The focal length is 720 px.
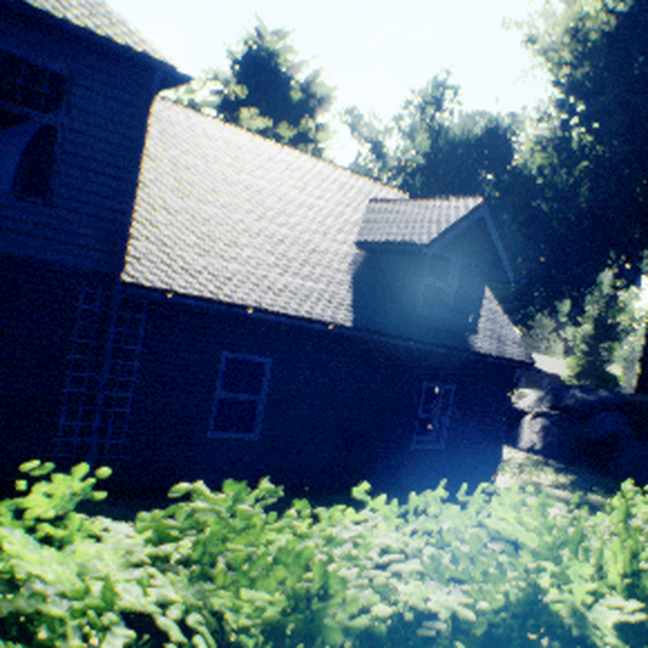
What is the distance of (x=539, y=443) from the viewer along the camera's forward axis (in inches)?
1101

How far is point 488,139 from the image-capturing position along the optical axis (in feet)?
196

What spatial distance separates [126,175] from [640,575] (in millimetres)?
10153

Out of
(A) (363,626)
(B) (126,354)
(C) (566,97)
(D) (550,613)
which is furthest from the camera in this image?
(C) (566,97)

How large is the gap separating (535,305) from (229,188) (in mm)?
61474

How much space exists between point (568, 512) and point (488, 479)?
469 inches

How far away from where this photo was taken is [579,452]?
27.3m

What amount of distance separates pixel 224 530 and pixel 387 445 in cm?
1247

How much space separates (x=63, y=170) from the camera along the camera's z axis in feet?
39.0

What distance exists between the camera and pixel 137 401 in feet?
41.9

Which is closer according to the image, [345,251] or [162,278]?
[162,278]

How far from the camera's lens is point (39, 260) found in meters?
11.8

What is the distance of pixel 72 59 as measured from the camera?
1185 centimetres

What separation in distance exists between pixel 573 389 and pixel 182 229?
22138 millimetres

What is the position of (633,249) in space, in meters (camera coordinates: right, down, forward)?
(18.62, -4.47, 40.86)

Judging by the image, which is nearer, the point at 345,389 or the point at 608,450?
the point at 345,389

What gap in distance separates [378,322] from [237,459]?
4.09 metres

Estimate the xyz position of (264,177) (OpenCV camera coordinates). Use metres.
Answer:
(-1.22, -3.34, 17.64)

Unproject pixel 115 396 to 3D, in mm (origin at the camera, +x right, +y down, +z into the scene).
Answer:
(-3316, 1265, 12519)

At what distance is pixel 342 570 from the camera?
331cm

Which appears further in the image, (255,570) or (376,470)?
(376,470)

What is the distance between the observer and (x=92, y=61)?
12.0 m

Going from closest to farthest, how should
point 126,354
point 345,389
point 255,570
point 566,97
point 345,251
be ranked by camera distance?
point 255,570
point 126,354
point 345,389
point 345,251
point 566,97
